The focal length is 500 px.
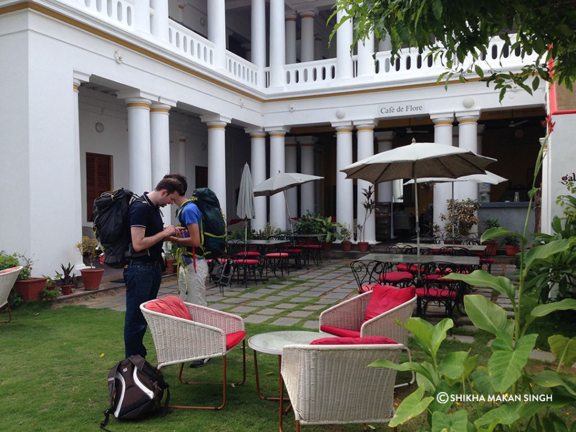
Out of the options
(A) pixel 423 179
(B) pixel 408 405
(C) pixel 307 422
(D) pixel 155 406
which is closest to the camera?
(B) pixel 408 405

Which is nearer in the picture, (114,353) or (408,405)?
(408,405)

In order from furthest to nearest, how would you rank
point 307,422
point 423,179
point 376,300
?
point 423,179, point 376,300, point 307,422

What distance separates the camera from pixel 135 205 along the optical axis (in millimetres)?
4027

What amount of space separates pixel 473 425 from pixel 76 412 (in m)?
2.84

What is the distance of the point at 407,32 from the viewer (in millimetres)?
3021

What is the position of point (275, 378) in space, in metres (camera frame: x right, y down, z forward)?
(-0.10, 1.40, 4.29)

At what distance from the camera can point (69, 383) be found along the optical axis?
13.9 ft

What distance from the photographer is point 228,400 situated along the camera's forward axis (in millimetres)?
3838

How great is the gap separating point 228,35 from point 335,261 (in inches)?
365

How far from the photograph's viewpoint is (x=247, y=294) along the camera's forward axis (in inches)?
331

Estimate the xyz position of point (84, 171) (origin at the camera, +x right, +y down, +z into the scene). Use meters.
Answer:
(-4.94, -1.07, 12.07)

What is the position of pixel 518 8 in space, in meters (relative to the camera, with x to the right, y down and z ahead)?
(1.37, -1.24, 2.96)

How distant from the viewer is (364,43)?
3979 mm

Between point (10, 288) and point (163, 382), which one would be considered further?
point (10, 288)

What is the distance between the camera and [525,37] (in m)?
3.62

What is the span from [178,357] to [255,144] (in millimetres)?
11911

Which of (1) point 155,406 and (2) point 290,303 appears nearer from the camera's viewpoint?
(1) point 155,406

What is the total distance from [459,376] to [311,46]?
15426 mm

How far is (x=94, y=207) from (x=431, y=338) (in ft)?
9.97

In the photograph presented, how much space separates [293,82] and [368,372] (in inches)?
503

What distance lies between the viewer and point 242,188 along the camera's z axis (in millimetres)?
10305

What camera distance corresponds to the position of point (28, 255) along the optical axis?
761cm
